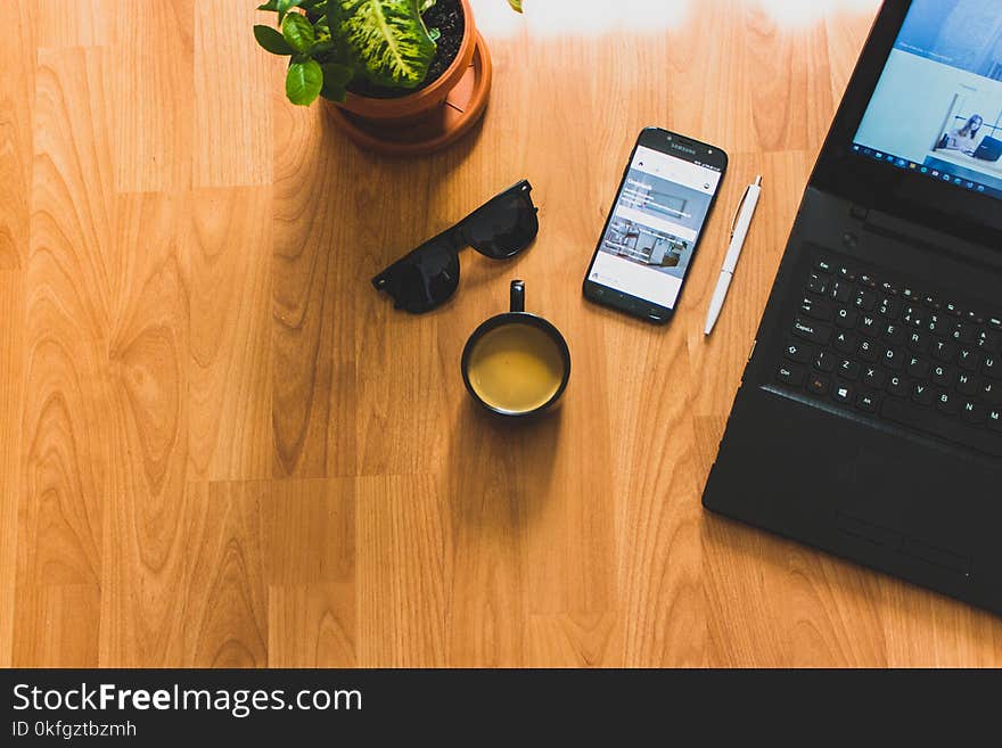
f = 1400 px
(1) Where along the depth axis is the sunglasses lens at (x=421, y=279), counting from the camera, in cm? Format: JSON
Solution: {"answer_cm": 112.3}
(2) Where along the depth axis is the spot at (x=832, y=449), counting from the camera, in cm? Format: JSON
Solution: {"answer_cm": 109.4}
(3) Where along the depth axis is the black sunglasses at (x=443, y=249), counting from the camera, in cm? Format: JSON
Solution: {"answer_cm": 112.7}
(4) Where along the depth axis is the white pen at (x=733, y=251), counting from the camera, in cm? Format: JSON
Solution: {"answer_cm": 112.7}
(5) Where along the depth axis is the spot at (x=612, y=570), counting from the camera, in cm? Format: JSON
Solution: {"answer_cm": 110.9}
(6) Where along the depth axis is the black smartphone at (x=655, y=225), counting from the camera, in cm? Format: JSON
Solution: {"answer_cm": 113.7}
